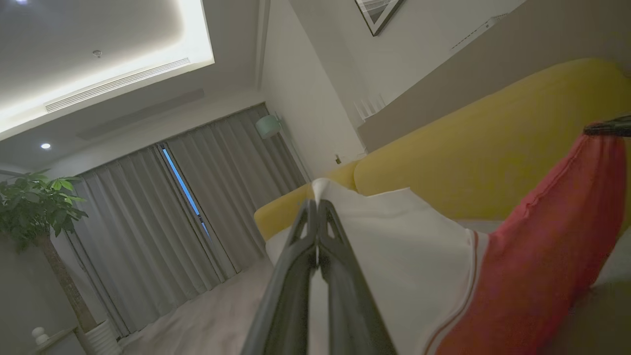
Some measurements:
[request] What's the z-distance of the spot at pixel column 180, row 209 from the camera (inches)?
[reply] 124.3
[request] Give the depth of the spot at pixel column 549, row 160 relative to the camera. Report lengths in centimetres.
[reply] 54.1
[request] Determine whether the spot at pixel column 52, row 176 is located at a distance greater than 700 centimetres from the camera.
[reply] no
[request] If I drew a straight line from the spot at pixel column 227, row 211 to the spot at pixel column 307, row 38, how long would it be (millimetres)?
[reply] 2402
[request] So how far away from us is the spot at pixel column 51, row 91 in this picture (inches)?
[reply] 82.1
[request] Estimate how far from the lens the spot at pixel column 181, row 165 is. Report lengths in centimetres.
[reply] 321.7
